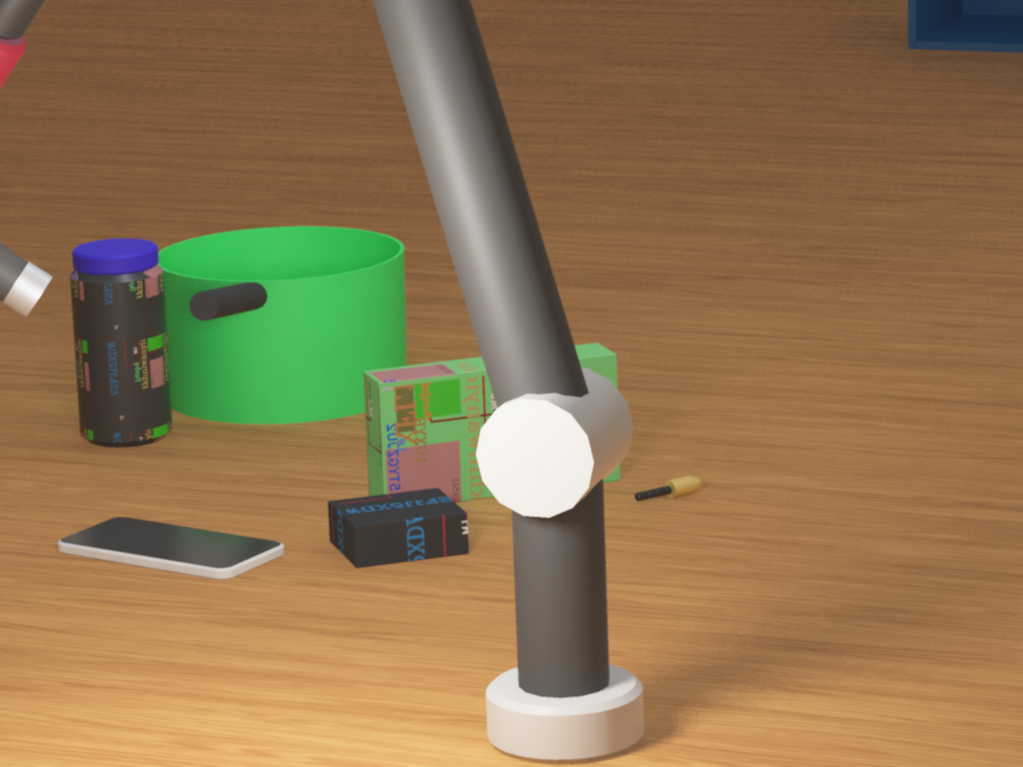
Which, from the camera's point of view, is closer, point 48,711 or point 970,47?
point 48,711

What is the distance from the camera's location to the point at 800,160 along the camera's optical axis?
3984 mm

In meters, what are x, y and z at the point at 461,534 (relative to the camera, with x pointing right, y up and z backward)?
(-0.034, -0.104, -2.685)

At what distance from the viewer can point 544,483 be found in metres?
2.24

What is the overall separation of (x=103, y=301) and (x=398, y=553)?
41.0 centimetres

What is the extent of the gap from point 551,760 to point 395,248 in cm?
93.1

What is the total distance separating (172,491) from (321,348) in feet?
0.73

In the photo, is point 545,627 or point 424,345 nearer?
point 545,627

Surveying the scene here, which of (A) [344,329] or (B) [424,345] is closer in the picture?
(A) [344,329]

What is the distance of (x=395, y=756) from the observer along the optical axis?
2.30 m

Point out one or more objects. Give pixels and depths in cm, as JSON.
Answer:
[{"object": "pot", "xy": [281, 323], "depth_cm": 302.5}, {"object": "box", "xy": [398, 527], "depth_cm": 267.0}]

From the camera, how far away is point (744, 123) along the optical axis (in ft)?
13.76

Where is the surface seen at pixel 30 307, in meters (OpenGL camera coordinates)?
(-0.293, 0.047, -2.381)

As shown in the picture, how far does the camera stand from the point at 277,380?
9.965 ft

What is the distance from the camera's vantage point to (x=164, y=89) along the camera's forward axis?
4520 millimetres

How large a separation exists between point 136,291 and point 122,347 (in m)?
0.04

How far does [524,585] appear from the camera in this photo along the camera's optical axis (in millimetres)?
2278

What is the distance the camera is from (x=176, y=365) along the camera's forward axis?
3.08 m
